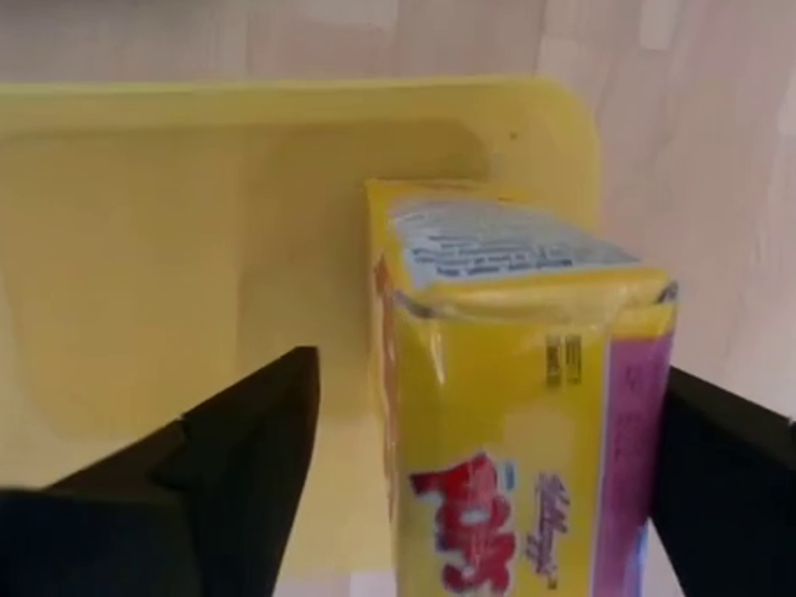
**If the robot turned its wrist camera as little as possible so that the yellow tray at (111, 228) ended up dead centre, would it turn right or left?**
Left.

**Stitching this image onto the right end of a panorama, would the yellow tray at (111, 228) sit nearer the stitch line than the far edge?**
Yes.

